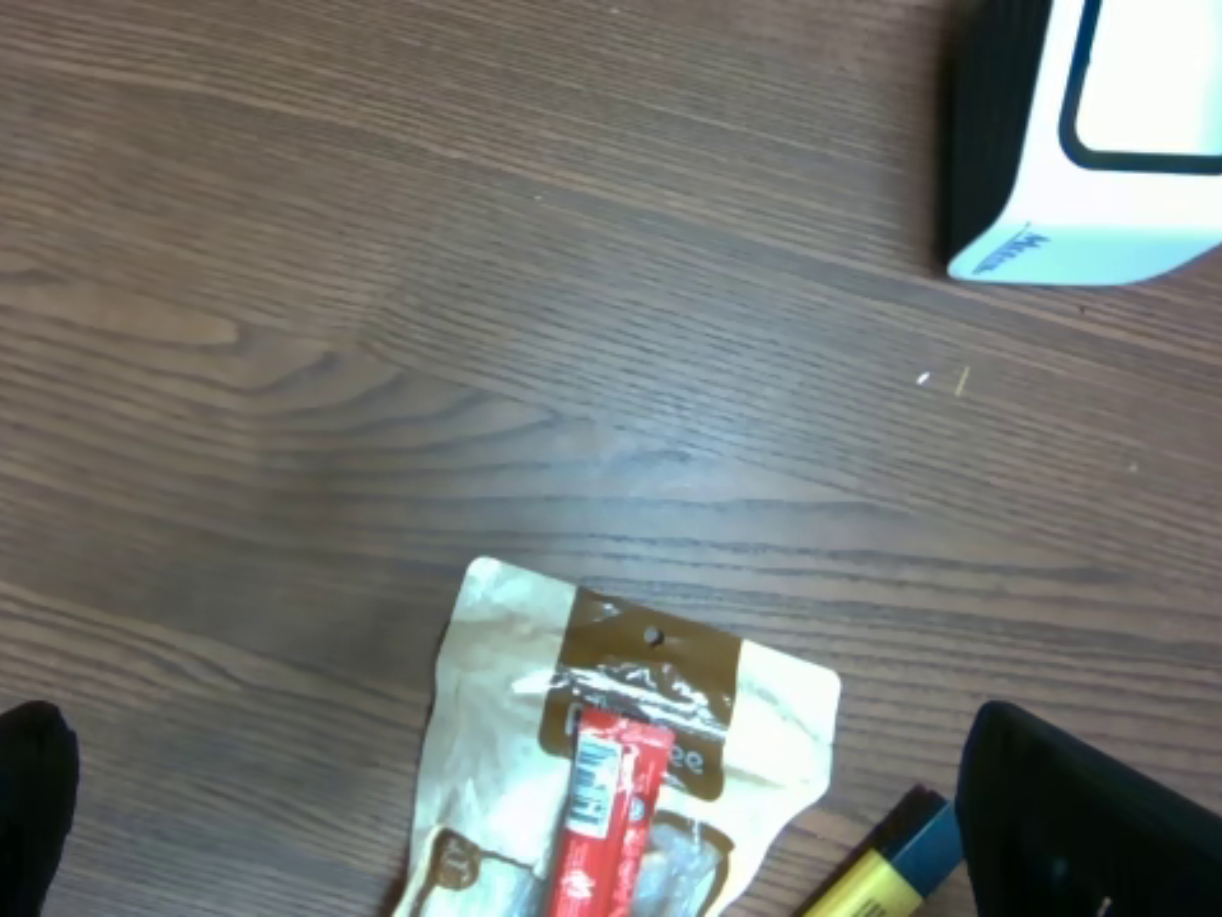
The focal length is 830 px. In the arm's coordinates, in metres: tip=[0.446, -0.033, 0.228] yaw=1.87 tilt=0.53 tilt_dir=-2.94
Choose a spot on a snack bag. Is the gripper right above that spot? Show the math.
Snack bag: pixel (556, 650)
Going straight down, the gripper lands at: (470, 588)
Error right in the picture ≈ 0.033 m
Error up in the picture ≈ -0.023 m
Picture right, in the arm's axes = (cos(yaw), sin(yaw)) = (cos(1.87), sin(1.87)) = (-0.295, 0.956)
Picture up, in the arm's axes = (-sin(yaw), cos(yaw)) = (-0.956, -0.295)
Move = error right · picture right + error up · picture up = 0.033 · (-0.295, 0.956) + (-0.023) · (-0.956, -0.295) = (0.012, 0.038) m
Target = tip + move = (0.446, -0.033) + (0.012, 0.038) = (0.458, 0.005) m
Distance to move = √(0.012² + 0.038²) = 0.040 m
Lined up (within 0.02 m)? 0.040 ≥ 0.02, so no
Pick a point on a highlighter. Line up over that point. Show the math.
Highlighter: pixel (905, 864)
Going straight down, the gripper lands at: (470, 588)
Error right in the picture ≈ 0.167 m
Error up in the picture ≈ -0.104 m
Picture right, in the arm's axes = (cos(yaw), sin(yaw)) = (cos(1.87), sin(1.87)) = (-0.295, 0.956)
Picture up, in the arm's axes = (-sin(yaw), cos(yaw)) = (-0.956, -0.295)
Move = error right · picture right + error up · picture up = 0.167 · (-0.295, 0.956) + (-0.104) · (-0.956, -0.295) = (0.050, 0.190) m
Target = tip + move = (0.446, -0.033) + (0.050, 0.190) = (0.496, 0.157) m
Distance to move = √(0.050² + 0.190²) = 0.196 m
Already lined up (within 0.02 m)? 0.196 ≥ 0.02, so no
